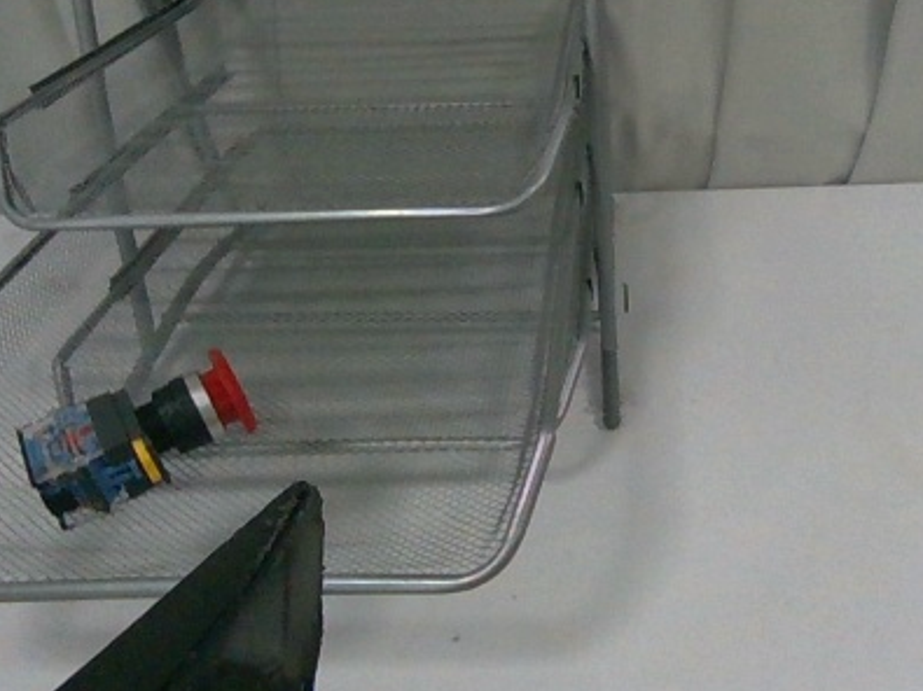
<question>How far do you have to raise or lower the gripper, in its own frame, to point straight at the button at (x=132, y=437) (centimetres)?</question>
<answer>15.4 cm down</answer>
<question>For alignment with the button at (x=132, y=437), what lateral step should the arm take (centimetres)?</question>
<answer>18.0 cm left</answer>
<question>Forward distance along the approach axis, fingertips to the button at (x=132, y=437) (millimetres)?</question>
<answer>around 191 mm</answer>
